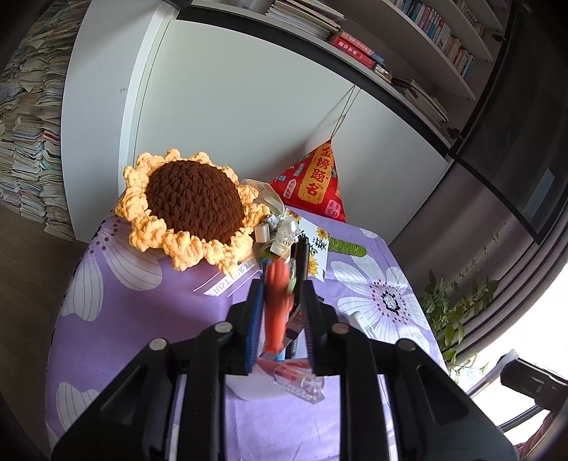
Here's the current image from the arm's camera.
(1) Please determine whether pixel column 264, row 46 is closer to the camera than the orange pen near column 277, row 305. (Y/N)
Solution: N
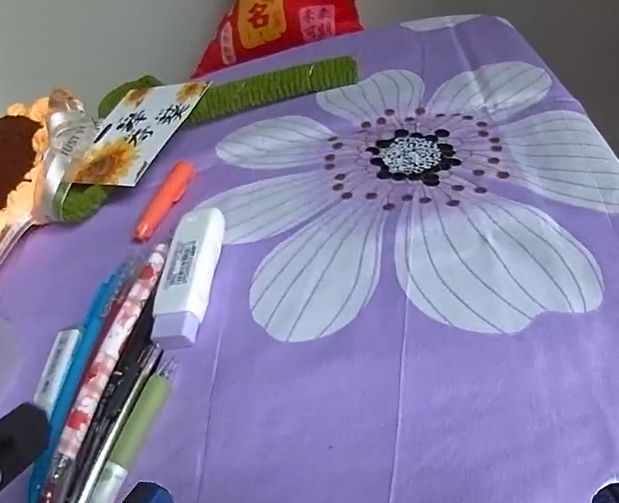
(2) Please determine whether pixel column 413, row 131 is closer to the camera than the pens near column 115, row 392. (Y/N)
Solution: N
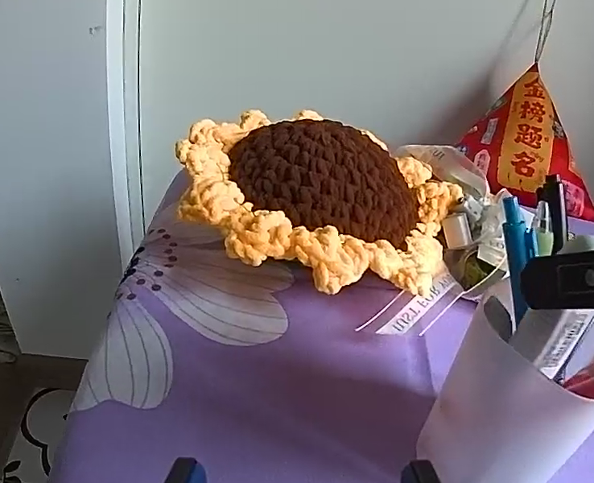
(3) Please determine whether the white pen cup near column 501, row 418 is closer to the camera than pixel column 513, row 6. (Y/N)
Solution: Y
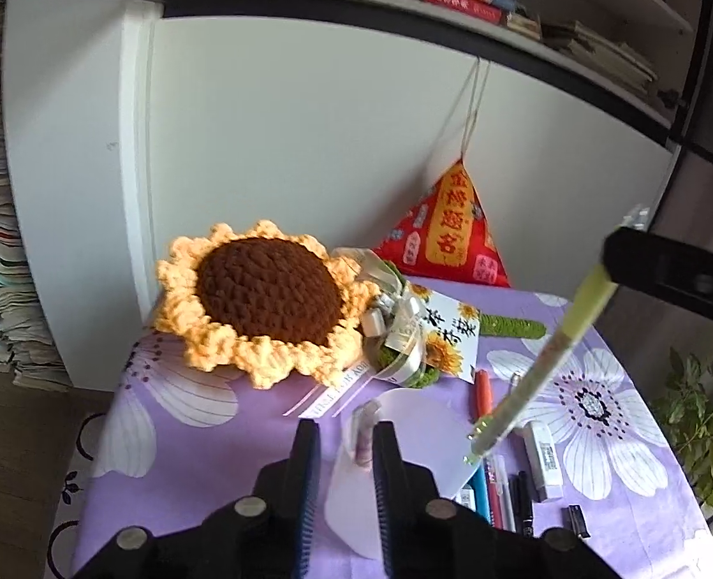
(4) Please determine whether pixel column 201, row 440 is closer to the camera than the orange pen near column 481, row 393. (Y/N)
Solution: Y
